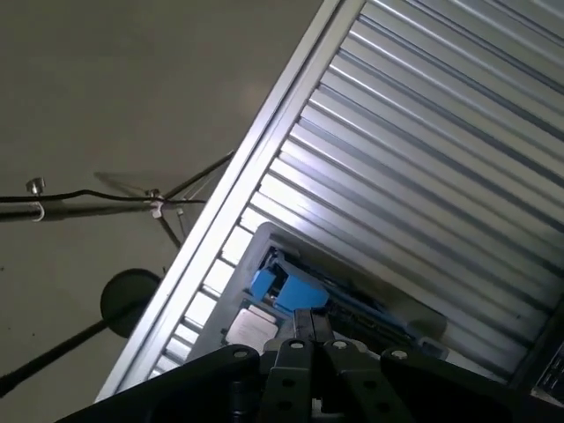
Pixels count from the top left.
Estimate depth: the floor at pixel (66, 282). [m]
~1.203m
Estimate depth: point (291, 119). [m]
~0.362m
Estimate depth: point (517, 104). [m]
~0.355m
